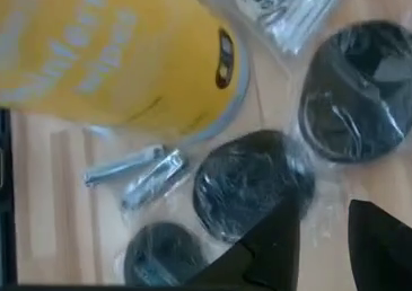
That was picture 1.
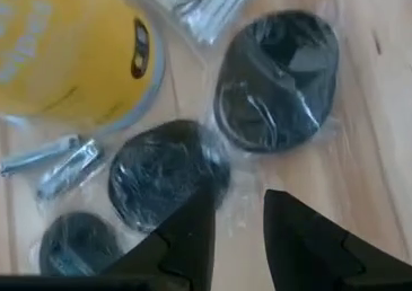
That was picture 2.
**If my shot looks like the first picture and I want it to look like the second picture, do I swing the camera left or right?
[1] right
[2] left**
1

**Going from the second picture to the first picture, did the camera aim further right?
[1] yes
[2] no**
2

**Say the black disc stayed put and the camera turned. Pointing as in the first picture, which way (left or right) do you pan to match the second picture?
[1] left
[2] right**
2

